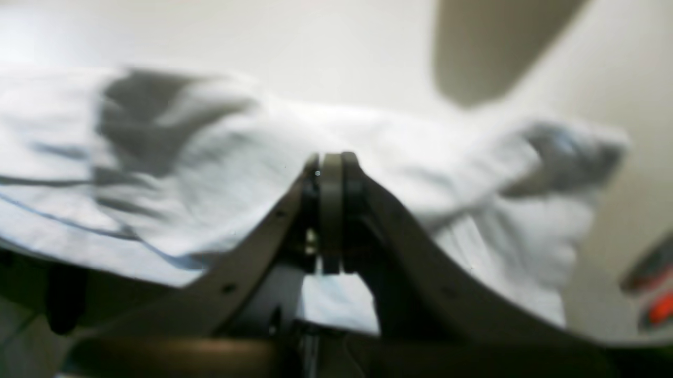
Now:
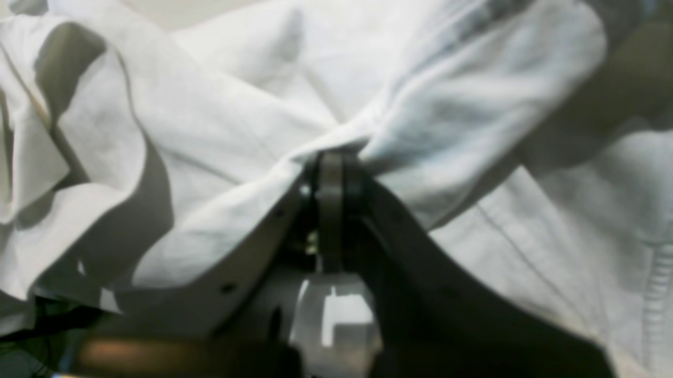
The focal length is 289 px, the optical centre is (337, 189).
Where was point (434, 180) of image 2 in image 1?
[435, 213]
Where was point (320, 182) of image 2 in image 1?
on the gripper
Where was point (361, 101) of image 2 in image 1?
[403, 166]
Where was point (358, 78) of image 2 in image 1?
[404, 154]
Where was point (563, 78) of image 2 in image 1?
[495, 178]
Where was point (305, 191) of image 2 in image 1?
on the gripper
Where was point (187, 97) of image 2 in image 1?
[299, 138]
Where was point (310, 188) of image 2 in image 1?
on the gripper
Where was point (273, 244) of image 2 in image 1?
on the gripper
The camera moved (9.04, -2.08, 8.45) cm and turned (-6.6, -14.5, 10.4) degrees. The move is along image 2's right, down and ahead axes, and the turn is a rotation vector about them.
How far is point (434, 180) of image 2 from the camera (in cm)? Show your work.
Match in image 1: (435, 213)
Lens distortion: small
With the camera's turn undone = (435, 213) rotated by (6.6, 14.5, -10.4) degrees = (526, 153)
Disparity in x = 526 − 434 = 92 px
Pixels from centre = 526 − 337 = 189 px
Depth = (focal length × move right − pixels from centre × move ahead) ÷ disparity = (289 × 9.04 − 189 × 8.45) ÷ 92 = (2612.56 − 1597.05) ÷ 92 = 1015.51 ÷ 92 = 11.0 cm
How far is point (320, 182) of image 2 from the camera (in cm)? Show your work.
Match in image 1: it moves with the camera, so can't triangulate
Depth by eye ≈ 9.6 cm
